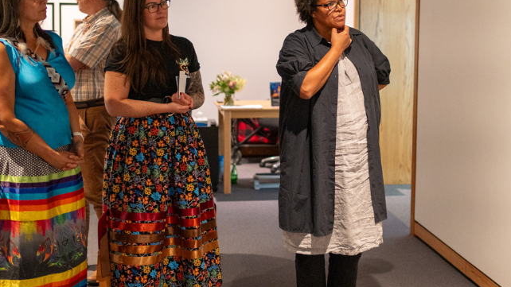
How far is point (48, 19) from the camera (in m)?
7.023
